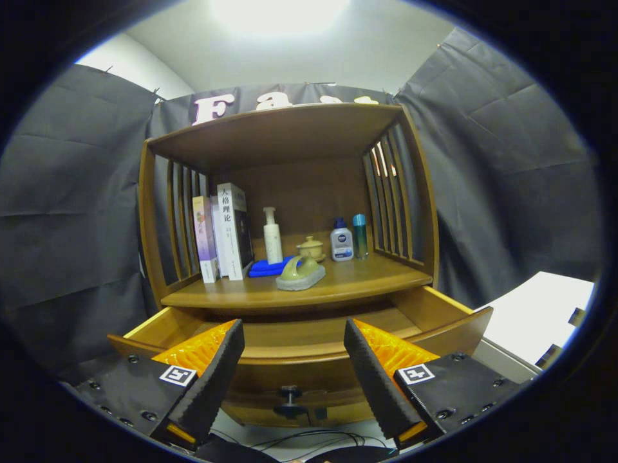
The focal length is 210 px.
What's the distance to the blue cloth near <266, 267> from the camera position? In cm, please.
approx. 50.2 centimeters
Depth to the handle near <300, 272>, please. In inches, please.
approx. 15.1 inches
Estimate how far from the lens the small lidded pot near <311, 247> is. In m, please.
approx. 0.575 meters
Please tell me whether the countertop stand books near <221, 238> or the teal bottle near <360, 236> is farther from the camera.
the teal bottle
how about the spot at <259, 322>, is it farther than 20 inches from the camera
no
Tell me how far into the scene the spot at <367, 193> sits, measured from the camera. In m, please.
approx. 0.675 meters
